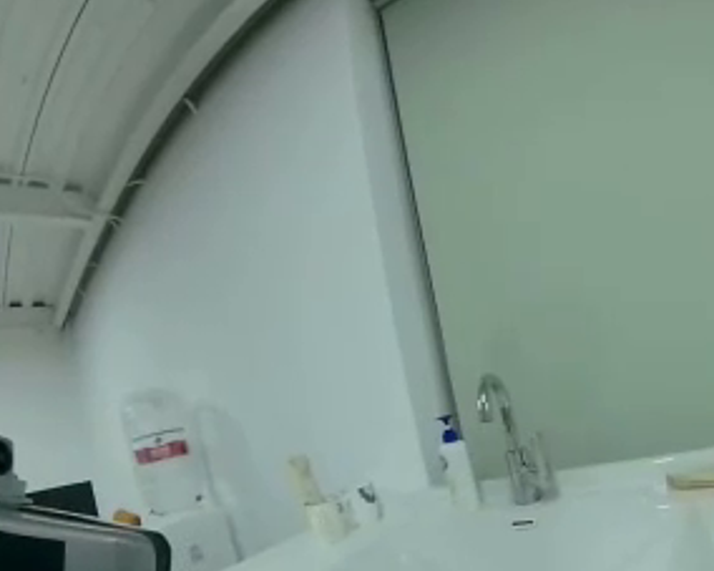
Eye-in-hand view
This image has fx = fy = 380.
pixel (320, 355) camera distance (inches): 41.8
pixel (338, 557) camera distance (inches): 23.7
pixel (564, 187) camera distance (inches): 33.5
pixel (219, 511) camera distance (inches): 52.0
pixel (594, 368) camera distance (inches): 27.9
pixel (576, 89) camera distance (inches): 34.9
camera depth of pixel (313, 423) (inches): 41.2
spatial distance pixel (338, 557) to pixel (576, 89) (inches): 47.7
